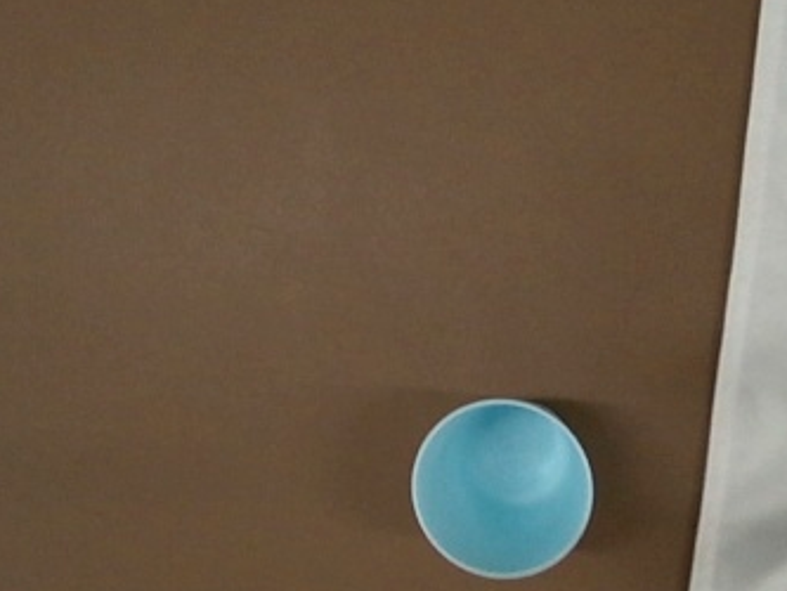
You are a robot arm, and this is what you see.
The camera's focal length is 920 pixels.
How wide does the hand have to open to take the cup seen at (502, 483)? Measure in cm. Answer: Looks like 8.3 centimetres.
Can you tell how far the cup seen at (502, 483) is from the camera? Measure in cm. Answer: Close to 45.3 centimetres.
